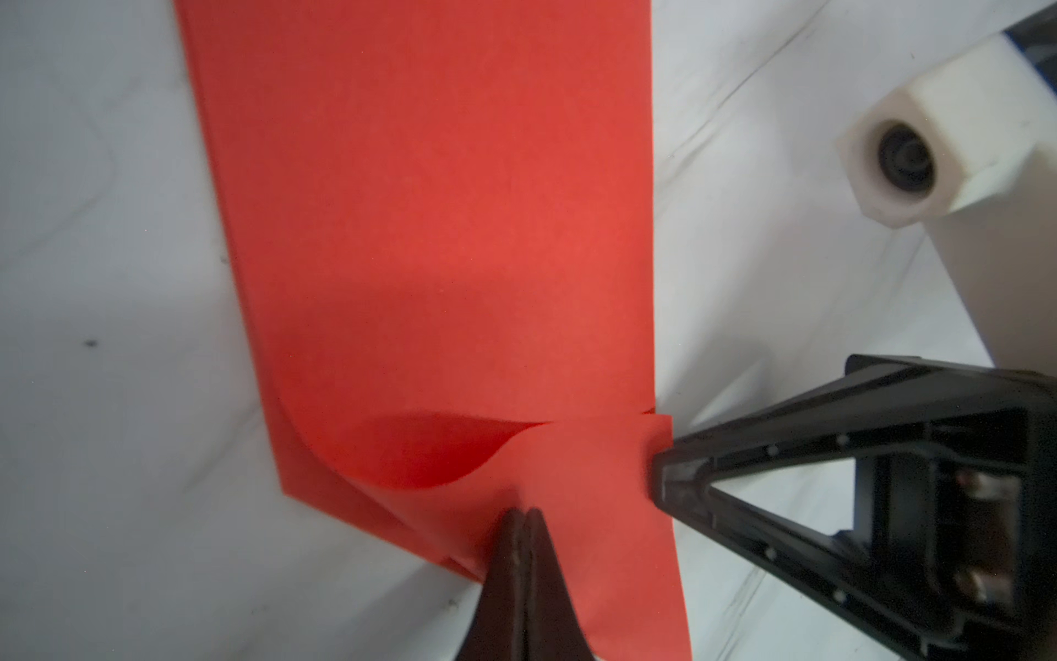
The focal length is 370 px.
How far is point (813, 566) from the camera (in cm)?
9.4
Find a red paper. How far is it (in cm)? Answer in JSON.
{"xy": [431, 150], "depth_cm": 8.1}
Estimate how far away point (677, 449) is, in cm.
11.0
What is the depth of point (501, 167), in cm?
8.8
